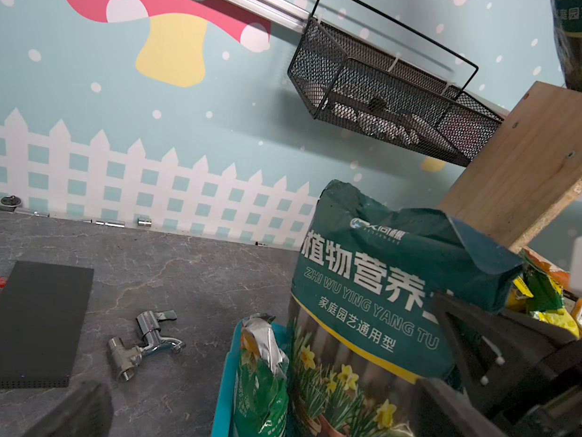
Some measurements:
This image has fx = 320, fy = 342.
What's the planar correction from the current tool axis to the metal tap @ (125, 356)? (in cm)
left 16.8 cm, then down 24.1 cm

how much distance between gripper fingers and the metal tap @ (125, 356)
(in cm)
approx 37.3 cm

